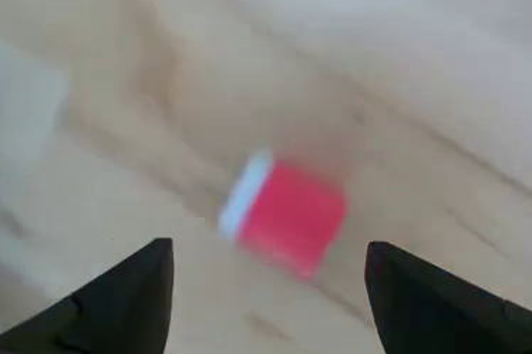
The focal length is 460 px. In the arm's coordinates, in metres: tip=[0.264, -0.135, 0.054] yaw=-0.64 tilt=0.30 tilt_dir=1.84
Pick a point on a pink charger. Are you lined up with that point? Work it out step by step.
Pink charger: at (282, 213)
Going straight down, the gripper lands at: (289, 220)
Error right in the picture: about -0.003 m
Error up in the picture: about 0.002 m
Picture right, in the arm's axes = (cos(yaw), sin(yaw)) = (cos(-0.64), sin(-0.64)) = (0.802, -0.597)
Picture up, in the arm's axes = (-sin(yaw), cos(yaw)) = (0.597, 0.802)
Move = error right * picture right + error up * picture up = -0.003 * (0.802, -0.597) + 0.002 * (0.597, 0.802) = (-0.001, 0.003) m
New position = tip + move = (0.264, -0.135) + (-0.001, 0.003) = (0.263, -0.132) m
Distance to move = sqrt((-0.001)^2 + 0.003^2) = 0.003 m
Lined up (within 0.02 m)? 0.003 < 0.02, so yes
